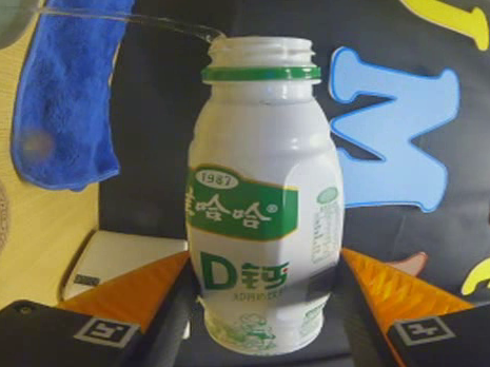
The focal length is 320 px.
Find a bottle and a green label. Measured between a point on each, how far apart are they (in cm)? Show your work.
Bottle: at (263, 168), depth ≈ 9.7 cm
Green label: at (245, 210), depth ≈ 10.0 cm
Difference in the image plane ≈ 1.6 cm
Depth difference = 10.0 - 9.7 = 0.3 cm
Straight-line distance = √(difference in the image plane² + depth difference²) = √(1.6² + 0.3²) = 1.6 cm
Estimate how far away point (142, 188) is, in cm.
51.3
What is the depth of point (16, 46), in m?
0.183
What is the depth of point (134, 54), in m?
0.467
